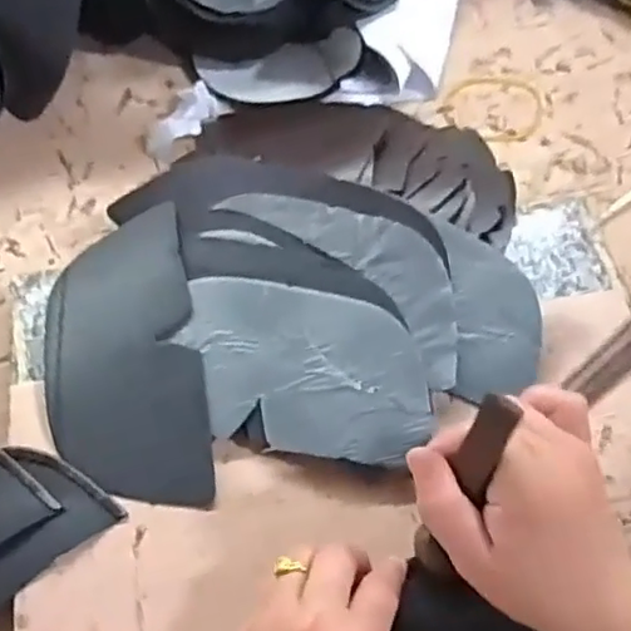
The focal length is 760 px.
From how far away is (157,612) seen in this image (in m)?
0.38

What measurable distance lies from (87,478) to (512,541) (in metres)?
0.24

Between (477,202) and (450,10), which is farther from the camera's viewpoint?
(450,10)

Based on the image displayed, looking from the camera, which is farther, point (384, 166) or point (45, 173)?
point (45, 173)

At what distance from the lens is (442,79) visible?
2.132 feet

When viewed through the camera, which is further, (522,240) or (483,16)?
(483,16)

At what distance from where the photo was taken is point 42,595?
382 mm

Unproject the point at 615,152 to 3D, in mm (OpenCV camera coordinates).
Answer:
(226, -118, 613)

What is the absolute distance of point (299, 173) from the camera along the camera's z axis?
0.51 meters

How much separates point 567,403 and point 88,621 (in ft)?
0.87

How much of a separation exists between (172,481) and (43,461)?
76 millimetres

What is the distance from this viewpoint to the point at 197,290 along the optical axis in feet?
1.53

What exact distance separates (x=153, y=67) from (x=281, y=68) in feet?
0.34

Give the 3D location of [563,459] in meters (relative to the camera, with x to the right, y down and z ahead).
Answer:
(0.106, 0.063, 0.323)

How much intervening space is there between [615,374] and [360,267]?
0.16 m

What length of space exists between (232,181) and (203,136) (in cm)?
11.6

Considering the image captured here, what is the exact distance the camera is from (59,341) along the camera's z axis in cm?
46.3

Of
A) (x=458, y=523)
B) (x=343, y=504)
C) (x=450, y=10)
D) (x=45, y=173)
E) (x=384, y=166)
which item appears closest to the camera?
(x=458, y=523)

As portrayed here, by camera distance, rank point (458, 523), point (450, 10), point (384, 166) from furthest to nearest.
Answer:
point (450, 10) → point (384, 166) → point (458, 523)

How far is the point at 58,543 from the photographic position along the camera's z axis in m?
0.40

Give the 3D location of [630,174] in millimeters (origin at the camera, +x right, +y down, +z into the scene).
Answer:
(232, -99, 598)

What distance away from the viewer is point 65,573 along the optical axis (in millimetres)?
390

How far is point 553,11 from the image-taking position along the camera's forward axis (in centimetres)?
70.2
